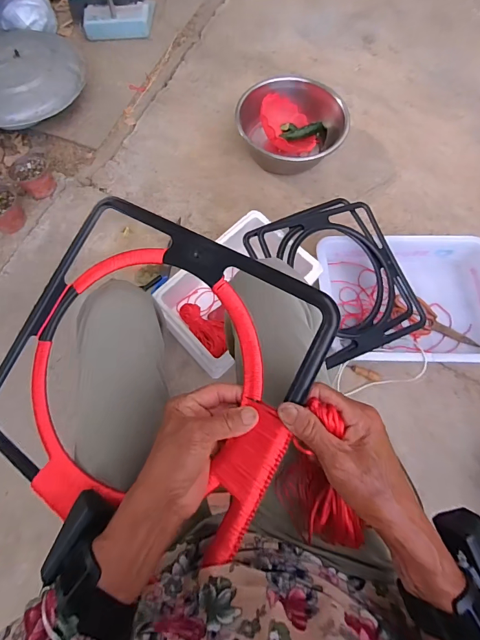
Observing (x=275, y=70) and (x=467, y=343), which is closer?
(x=467, y=343)

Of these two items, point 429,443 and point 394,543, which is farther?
point 429,443

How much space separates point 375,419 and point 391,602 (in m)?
0.184

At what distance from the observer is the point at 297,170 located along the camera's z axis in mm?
1072

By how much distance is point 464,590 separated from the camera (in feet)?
1.060

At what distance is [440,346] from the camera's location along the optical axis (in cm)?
97.1

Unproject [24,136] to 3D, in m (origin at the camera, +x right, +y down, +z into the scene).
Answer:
(-0.742, -0.638, 1.051)

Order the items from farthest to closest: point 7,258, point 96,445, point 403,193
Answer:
1. point 403,193
2. point 7,258
3. point 96,445

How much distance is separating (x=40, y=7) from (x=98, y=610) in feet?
5.419

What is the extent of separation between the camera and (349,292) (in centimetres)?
98.6

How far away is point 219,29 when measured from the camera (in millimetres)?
1212

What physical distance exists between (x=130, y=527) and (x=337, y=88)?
134.8 centimetres

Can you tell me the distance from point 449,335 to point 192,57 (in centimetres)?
122.3

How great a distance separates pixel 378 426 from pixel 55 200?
1.040 meters

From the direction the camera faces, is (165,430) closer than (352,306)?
Yes

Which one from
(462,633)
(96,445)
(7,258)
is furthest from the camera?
(7,258)

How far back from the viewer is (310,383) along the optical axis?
0.364 metres

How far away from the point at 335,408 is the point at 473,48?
1.639 metres

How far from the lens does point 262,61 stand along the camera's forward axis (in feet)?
3.817

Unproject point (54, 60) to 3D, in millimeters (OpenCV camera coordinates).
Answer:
(-591, -832, 942)

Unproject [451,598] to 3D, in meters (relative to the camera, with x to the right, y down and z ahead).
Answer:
(0.144, 0.186, 0.320)

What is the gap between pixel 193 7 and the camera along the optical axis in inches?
50.43

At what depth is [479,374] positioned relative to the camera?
0.954 metres
